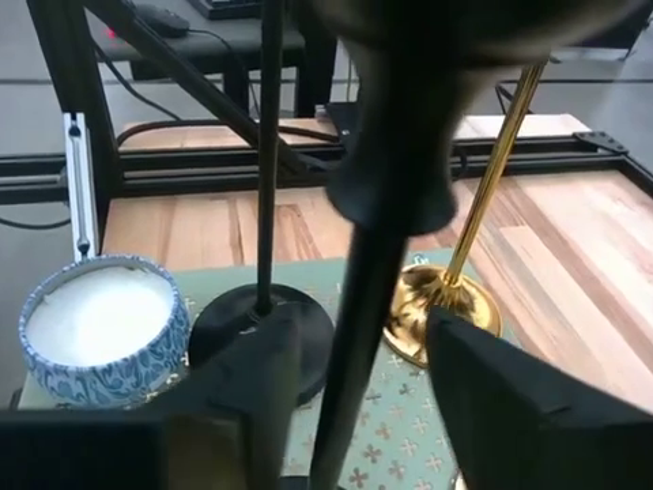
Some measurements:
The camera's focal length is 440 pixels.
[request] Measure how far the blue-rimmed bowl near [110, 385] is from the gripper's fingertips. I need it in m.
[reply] Something like 0.108m.
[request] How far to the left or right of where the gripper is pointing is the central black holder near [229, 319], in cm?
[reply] From here, 5.3cm to the left.
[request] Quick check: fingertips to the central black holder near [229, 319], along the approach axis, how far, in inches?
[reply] Estimated 3.2in.
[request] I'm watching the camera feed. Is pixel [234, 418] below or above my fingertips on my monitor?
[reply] Pixel [234, 418] appears below the fingertips in the picture.
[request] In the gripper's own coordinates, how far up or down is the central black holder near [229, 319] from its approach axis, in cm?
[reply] Shift 4.6cm down.
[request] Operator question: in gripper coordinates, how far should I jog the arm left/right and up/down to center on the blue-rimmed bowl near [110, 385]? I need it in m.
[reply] It's 0.088m to the left and 0.049m down.
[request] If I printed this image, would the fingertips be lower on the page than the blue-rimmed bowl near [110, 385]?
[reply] No.
